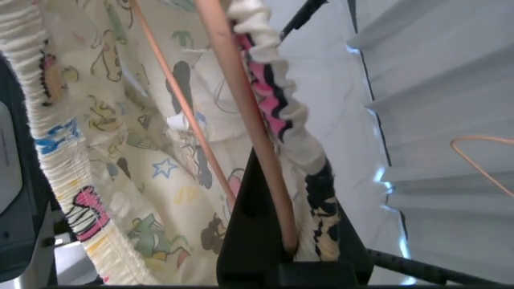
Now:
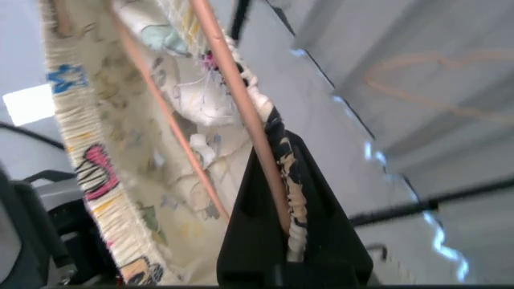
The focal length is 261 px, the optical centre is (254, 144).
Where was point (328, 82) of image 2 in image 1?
[369, 91]
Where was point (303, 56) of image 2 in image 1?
[355, 54]
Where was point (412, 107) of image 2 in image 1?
[443, 153]
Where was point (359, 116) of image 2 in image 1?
[385, 138]
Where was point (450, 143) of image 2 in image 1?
[465, 204]
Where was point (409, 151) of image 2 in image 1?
[420, 194]
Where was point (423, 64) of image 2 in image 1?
[477, 117]
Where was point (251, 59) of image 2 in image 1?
[304, 39]
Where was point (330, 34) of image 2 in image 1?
[394, 45]
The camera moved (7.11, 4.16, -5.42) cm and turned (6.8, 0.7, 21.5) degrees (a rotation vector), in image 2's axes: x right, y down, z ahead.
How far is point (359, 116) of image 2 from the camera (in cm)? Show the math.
Match in image 1: (385, 138)
Lens distortion: small
With the camera's turn undone = (385, 138) rotated by (-6.8, -0.7, -21.5) degrees = (375, 122)
Disparity in x = 375 − 359 = 16 px
Pixels from centre = 375 − 254 = 121 px
Depth = (focal length × move right − pixels from centre × move ahead) / disparity = (261 × 7.11 − 121 × (-5.42)) / 16 = (1855.71 − (-655.82)) / 16 = 2511.53 / 16 = 157.0 cm
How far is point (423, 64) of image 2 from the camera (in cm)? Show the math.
Match in image 1: (477, 117)
Lens distortion: too large to triangulate
Depth ≈ 115.2 cm
